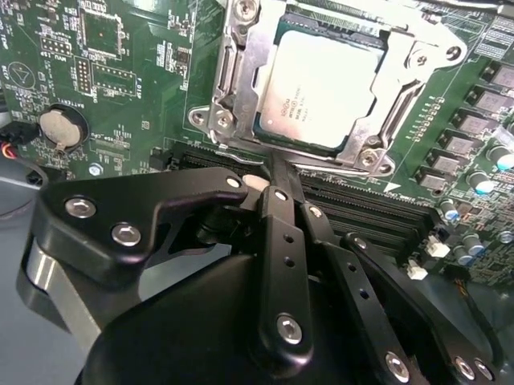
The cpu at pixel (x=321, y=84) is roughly 4.4 centimeters across.
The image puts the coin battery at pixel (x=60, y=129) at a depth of 15.8 centimeters.
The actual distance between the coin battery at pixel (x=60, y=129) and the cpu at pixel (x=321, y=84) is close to 12.8 centimeters.
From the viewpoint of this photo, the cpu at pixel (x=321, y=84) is 12.9 centimeters away.
